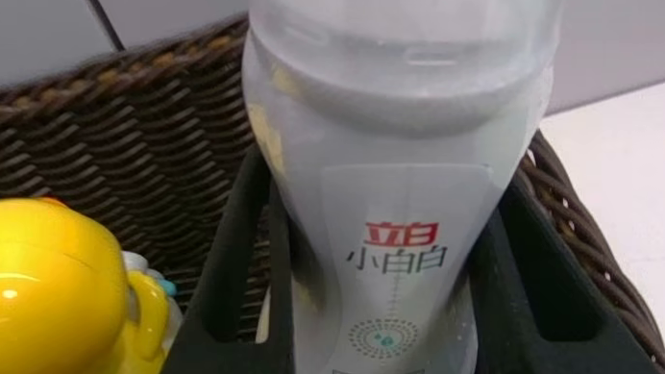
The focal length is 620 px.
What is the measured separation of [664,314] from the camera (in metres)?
0.250

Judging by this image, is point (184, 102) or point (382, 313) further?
point (184, 102)

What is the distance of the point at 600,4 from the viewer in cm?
26.3

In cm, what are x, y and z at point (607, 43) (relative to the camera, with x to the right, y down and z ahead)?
(12.6, -6.6, 28.4)

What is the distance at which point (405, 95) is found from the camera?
0.104 m

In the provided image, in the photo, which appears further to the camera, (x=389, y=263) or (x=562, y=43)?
(x=562, y=43)

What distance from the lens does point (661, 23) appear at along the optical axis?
0.282 metres

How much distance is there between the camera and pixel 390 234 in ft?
0.400

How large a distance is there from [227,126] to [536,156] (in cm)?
12.1

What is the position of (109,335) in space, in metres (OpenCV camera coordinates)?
(-0.061, 0.040, 0.169)

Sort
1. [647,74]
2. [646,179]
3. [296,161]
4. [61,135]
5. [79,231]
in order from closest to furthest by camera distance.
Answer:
[296,161]
[79,231]
[61,135]
[646,179]
[647,74]

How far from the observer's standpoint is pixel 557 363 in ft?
0.329

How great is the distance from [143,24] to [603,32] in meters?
0.198

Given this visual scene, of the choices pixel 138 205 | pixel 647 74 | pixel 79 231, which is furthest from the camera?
pixel 647 74

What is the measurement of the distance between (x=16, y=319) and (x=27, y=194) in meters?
0.107

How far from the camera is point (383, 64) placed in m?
0.102

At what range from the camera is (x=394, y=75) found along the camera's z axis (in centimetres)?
10.3

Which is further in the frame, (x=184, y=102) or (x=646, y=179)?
(x=646, y=179)

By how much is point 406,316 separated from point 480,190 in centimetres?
3.6

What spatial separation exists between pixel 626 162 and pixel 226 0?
0.202m

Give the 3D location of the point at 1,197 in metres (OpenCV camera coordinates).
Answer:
(-0.128, 0.004, 0.237)

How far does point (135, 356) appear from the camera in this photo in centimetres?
19.5

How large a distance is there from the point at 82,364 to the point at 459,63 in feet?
0.417
